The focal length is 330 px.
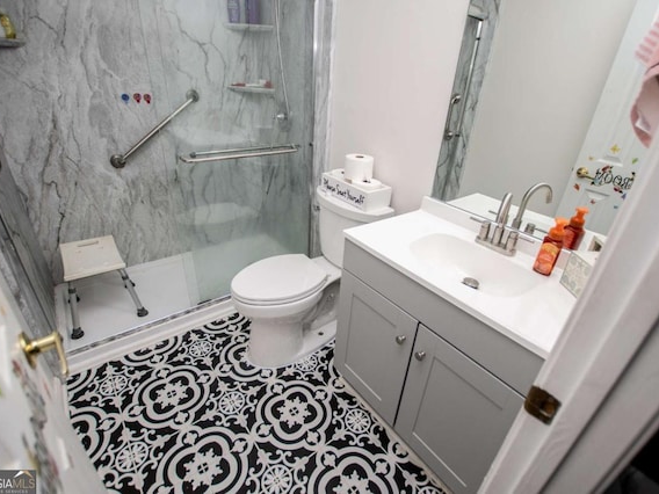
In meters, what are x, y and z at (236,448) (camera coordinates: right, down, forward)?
(-0.37, 0.80, 1.32)

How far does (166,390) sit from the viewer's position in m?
1.53

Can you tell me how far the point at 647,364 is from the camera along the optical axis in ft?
1.16

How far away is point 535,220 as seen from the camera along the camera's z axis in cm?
120

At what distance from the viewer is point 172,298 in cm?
206

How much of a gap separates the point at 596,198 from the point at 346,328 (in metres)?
1.03

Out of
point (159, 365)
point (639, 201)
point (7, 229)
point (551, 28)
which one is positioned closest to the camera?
point (639, 201)

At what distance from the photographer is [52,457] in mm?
484

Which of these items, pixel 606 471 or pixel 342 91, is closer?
pixel 606 471

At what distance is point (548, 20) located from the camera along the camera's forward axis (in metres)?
1.07

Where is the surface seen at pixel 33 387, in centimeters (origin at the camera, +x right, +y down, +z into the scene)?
(-44, 21, 50)

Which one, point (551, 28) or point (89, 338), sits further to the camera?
point (89, 338)

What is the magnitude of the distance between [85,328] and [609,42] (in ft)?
8.22

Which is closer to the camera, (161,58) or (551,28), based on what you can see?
(551,28)

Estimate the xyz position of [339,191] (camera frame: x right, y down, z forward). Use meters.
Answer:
(0.05, -0.28, 1.68)

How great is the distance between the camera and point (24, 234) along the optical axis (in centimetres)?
170

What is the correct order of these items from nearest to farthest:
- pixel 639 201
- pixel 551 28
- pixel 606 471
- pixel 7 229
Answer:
pixel 639 201
pixel 606 471
pixel 551 28
pixel 7 229

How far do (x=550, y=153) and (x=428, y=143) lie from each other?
48cm

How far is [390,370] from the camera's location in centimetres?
126

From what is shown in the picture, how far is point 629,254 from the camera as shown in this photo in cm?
35

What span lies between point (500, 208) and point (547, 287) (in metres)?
0.33

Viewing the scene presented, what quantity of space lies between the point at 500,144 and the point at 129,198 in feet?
7.21

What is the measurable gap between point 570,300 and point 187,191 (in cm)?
175
